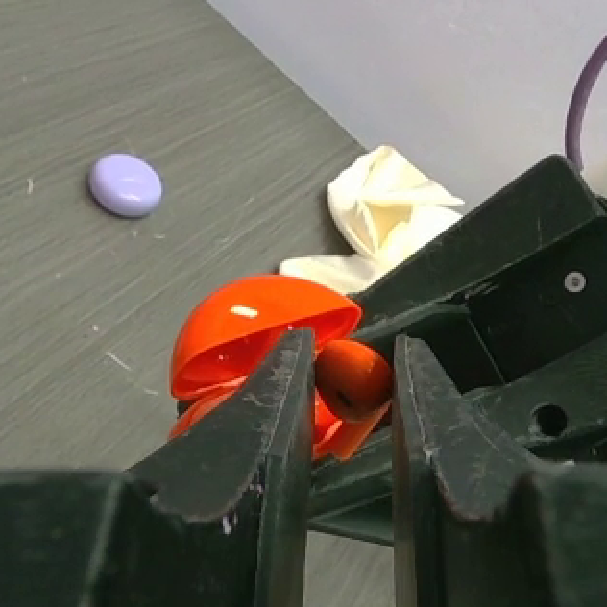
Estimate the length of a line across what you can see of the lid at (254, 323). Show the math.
True size ~ 3.7 cm
Edge pixels: (172, 360), (330, 290)
Size in the image = sqrt((330 - 172)**2 + (360 - 290)**2) = 173 px
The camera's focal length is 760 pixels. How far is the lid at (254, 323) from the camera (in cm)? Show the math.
Depth = focal length * true size / size in the image = 760 * 3.7 / 173 = 16.3 cm
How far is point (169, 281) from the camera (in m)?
0.502
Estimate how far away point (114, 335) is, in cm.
45.2
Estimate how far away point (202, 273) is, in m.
0.522
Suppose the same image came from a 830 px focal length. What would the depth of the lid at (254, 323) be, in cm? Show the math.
Depth = focal length * true size / size in the image = 830 * 3.7 / 173 = 17.8 cm
